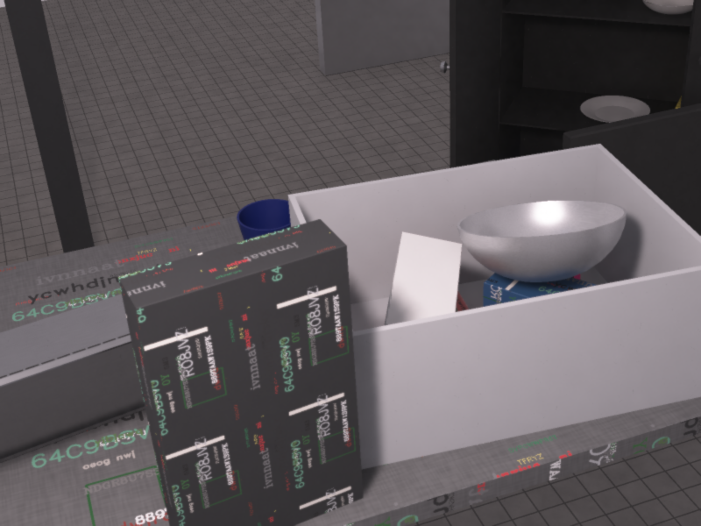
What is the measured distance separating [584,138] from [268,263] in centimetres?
154.1

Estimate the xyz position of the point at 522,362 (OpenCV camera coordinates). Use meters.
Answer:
(0.174, 0.101, 1.041)

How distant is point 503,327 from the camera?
3.318 ft

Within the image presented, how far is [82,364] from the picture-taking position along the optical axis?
0.96m

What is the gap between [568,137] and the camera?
7.380 ft

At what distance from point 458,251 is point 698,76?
1465 millimetres

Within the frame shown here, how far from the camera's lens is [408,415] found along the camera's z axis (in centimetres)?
104.0

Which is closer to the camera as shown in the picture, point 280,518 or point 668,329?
point 280,518

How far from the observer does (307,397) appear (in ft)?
3.05

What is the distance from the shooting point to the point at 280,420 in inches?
36.55

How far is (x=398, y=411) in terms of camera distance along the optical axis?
40.70 inches

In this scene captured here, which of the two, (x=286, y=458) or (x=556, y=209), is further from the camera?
(x=556, y=209)

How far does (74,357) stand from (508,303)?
416mm

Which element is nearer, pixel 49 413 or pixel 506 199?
pixel 49 413

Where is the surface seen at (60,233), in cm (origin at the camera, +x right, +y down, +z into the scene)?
(-79.1, -8.0, 280.8)

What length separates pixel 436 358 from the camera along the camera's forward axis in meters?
1.01

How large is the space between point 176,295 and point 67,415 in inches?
12.68
